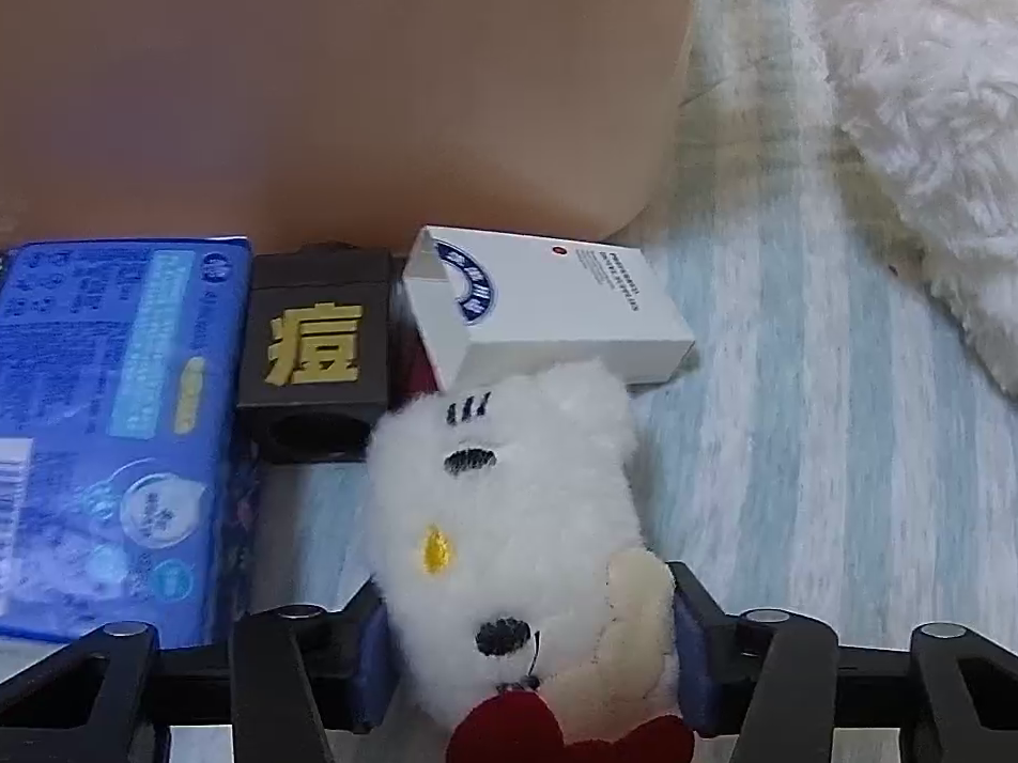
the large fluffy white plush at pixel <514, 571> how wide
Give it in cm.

approx. 4.4 centimeters

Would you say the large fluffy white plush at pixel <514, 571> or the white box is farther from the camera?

the white box

